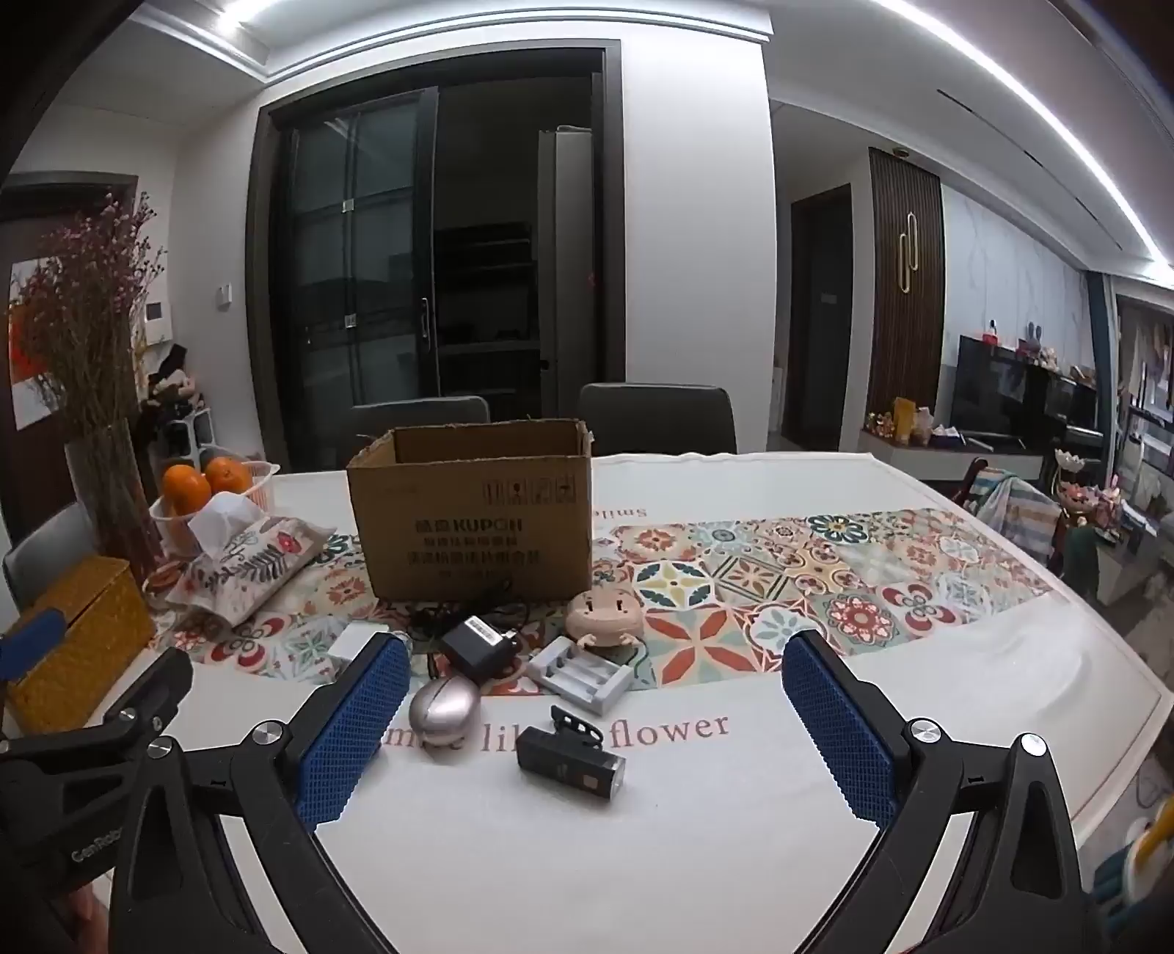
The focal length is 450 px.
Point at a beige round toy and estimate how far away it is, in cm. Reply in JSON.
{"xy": [606, 621], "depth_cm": 36.3}
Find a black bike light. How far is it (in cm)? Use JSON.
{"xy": [569, 760], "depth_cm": 24.8}
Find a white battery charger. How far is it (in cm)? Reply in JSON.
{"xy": [580, 676], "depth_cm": 34.2}
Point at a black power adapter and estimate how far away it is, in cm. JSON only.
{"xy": [481, 646], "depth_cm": 34.2}
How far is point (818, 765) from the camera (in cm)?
25.2
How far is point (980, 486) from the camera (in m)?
0.658
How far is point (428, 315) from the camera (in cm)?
154.1
